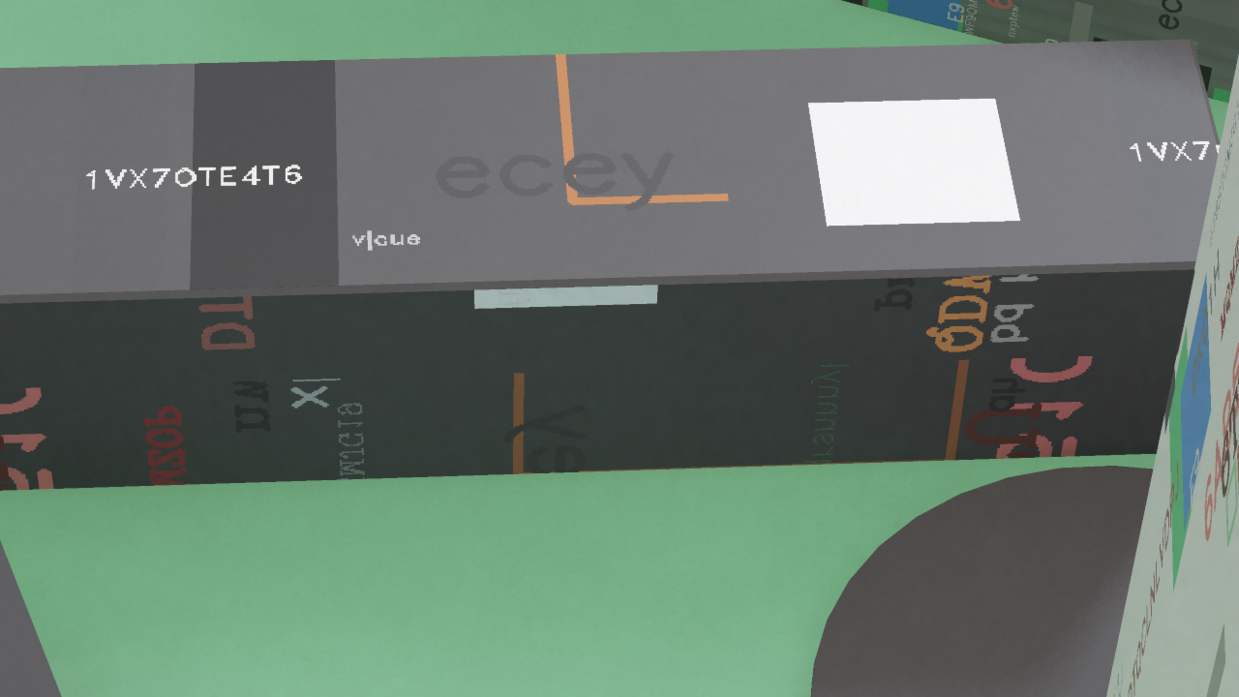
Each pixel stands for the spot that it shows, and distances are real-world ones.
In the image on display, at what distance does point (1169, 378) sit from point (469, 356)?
0.323 feet

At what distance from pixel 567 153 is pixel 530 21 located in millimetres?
82

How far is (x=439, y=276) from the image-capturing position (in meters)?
0.48

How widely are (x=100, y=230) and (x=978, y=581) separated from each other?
0.13 m

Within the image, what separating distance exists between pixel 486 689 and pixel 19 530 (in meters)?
0.07

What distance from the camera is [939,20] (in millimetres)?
573

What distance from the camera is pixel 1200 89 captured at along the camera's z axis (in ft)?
1.67

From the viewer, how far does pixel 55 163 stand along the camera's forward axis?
491mm

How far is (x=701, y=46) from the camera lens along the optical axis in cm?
57.0

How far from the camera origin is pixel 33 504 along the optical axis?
0.50 metres

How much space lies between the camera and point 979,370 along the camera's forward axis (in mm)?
496

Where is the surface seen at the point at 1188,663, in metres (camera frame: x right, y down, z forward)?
(0.048, 0.027, 0.302)

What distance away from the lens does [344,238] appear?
483 millimetres

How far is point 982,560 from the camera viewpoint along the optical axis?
49.3 cm

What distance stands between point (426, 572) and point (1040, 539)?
8.5 centimetres

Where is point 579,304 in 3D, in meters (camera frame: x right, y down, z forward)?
(-0.005, -0.006, 0.481)

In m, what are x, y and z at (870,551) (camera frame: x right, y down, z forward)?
(0.035, 0.028, 0.499)
